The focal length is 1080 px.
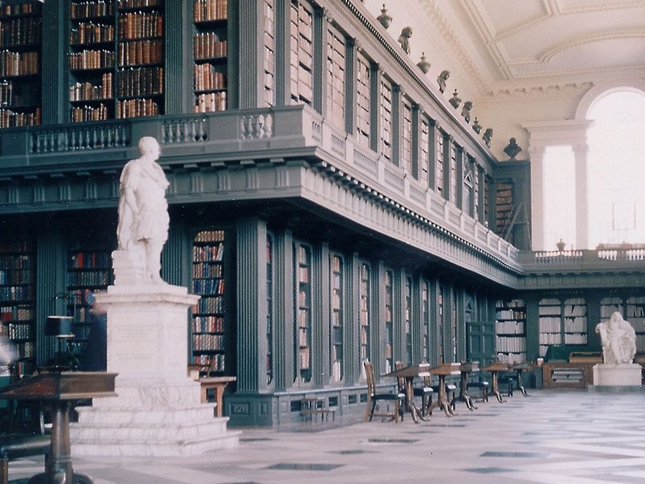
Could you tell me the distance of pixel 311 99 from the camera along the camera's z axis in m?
14.4

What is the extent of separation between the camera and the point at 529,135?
29.7m

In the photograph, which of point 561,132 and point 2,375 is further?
point 561,132

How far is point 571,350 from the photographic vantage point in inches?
1039

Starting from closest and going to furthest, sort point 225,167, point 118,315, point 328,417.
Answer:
point 118,315 < point 225,167 < point 328,417

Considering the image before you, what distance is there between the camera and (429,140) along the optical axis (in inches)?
828

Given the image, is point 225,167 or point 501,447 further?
point 225,167

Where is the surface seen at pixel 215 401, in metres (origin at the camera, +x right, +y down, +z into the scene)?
(-1.28, 1.92, 13.03)

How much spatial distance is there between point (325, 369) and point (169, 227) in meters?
3.13

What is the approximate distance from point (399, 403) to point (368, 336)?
337 centimetres

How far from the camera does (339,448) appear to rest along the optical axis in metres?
9.43

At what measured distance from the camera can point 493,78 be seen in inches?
1173

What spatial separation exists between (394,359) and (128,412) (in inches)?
378

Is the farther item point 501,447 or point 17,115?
point 17,115

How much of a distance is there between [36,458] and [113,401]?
29.9 inches

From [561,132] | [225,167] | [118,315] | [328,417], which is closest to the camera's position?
[118,315]

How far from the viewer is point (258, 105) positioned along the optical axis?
12.4 m

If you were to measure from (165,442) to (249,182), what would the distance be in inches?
161

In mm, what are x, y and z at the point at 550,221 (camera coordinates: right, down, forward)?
(6231, -570, 29514)

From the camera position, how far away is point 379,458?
851cm

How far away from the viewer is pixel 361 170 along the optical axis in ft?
44.6

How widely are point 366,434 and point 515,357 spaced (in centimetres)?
1672

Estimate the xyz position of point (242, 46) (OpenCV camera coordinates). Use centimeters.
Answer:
(-92, -225, 1250)
